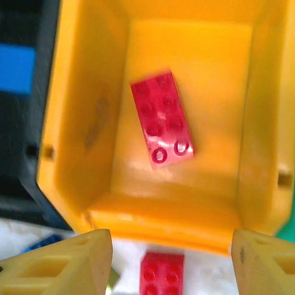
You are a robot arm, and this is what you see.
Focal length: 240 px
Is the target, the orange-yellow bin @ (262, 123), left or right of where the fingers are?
Right.

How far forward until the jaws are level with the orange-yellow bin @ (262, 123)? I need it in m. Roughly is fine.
Around 0.06 meters.

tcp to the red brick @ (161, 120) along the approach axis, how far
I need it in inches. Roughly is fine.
Around 4 inches.

